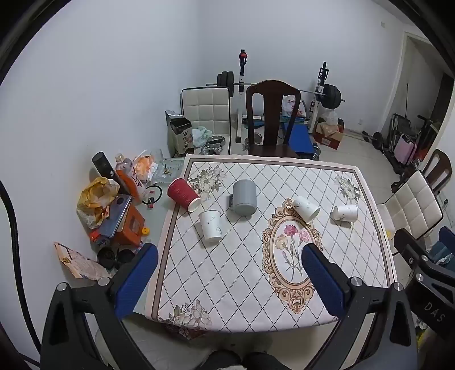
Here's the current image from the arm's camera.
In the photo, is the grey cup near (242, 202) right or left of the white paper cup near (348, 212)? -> left
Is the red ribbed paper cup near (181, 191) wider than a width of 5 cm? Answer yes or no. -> yes
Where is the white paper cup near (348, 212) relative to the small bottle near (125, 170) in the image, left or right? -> right
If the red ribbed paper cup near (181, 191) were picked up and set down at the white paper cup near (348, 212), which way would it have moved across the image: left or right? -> right
